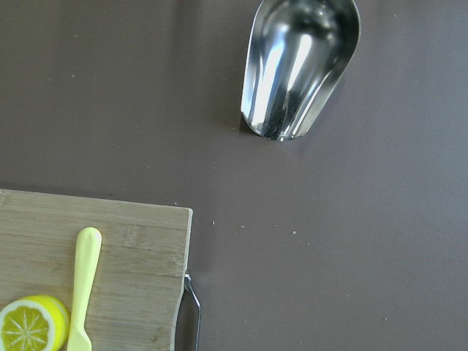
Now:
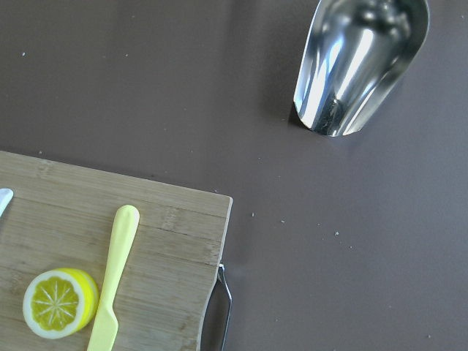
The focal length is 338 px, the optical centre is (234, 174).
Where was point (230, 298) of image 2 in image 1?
[199, 305]
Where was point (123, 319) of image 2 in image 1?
[95, 338]
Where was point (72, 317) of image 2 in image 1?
[44, 343]
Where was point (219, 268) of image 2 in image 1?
[185, 279]
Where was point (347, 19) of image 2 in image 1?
[286, 26]
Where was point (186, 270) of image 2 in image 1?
[153, 284]
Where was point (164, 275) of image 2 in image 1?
[131, 291]
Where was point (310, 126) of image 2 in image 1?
[260, 131]
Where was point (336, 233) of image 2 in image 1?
[294, 232]
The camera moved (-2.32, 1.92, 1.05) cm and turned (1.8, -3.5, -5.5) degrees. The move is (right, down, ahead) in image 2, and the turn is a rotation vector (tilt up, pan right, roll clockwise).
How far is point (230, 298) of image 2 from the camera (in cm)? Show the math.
Match in image 1: (199, 305)
Lens distortion: small
With the camera's turn undone = (199, 305) rotated by (-1.8, 3.5, 5.5) degrees = (206, 314)
Parallax in x = 206 − 230 = -24 px
Pixels from centre = 206 − 234 = -28 px
Depth = (focal length × move right − pixels from centre × move ahead) ÷ parallax = (338 × (-2.32) − (-28) × 1.05) ÷ (-24) = (-784.16 − (-29.4)) ÷ (-24) = -754.76 ÷ (-24) = 31.4 cm
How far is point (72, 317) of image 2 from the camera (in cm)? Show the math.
Match in image 1: (44, 343)
Lens distortion: small
With the camera's turn undone = (44, 343) rotated by (-1.8, 3.5, 5.5) degrees = (52, 333)
Parallax in x = 52 − 72 = -20 px
Pixels from centre = 52 − 234 = -182 px
Depth = (focal length × move right − pixels from centre × move ahead) ÷ parallax = (338 × (-2.32) − (-182) × 1.05) ÷ (-20) = (-784.16 − (-191.1)) ÷ (-20) = -593.06 ÷ (-20) = 29.7 cm
